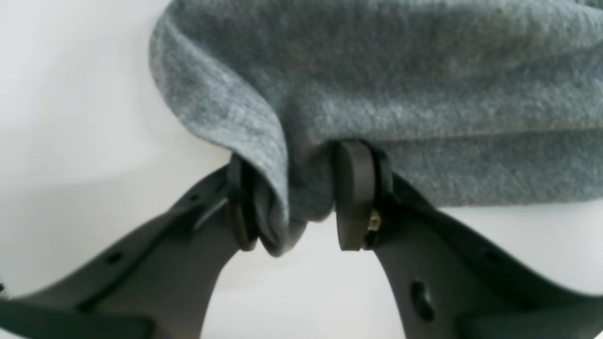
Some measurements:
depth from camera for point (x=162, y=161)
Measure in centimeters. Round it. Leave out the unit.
14
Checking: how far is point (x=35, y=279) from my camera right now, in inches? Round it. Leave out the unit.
6
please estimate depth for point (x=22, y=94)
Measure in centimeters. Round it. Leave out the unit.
13
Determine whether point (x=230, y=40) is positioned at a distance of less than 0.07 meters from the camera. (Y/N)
N
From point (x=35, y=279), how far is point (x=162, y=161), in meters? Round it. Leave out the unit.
0.13
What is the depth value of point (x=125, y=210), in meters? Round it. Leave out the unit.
0.15
